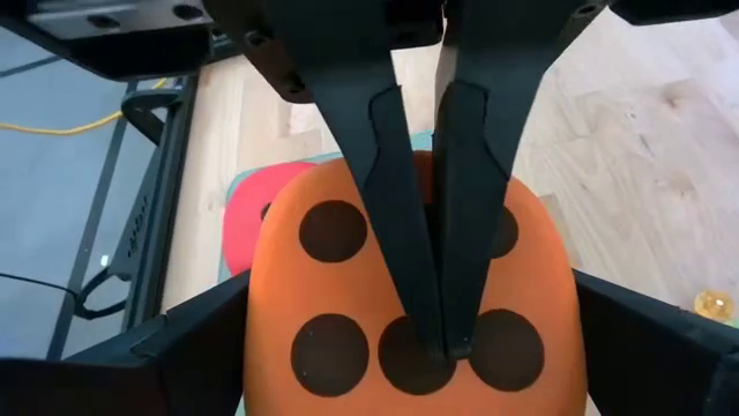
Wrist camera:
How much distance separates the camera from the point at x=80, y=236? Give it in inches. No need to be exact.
Roughly 64 inches from the viewpoint.
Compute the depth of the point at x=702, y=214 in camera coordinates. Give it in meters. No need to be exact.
Somewhere near 0.27 meters.
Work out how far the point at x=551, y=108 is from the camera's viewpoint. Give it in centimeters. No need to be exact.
34 centimeters or so.
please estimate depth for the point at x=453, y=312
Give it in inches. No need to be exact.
I'd estimate 3 inches.
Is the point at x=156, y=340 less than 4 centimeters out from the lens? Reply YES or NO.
NO
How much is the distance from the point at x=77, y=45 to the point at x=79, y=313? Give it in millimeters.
The distance is about 1632 millimeters.
